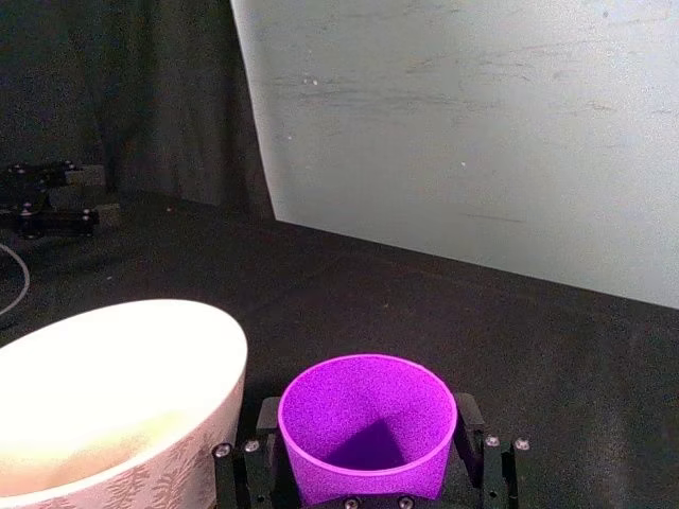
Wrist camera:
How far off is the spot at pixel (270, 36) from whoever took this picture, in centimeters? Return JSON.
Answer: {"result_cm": 85.5}
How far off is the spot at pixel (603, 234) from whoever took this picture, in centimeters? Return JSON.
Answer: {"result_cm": 62.1}
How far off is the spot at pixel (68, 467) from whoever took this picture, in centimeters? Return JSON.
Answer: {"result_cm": 21.9}
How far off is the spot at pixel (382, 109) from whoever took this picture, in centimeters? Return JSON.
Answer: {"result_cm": 76.3}
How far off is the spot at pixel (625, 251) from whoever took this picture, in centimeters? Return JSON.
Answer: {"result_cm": 61.1}
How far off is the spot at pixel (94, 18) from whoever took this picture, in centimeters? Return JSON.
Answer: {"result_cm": 71.9}
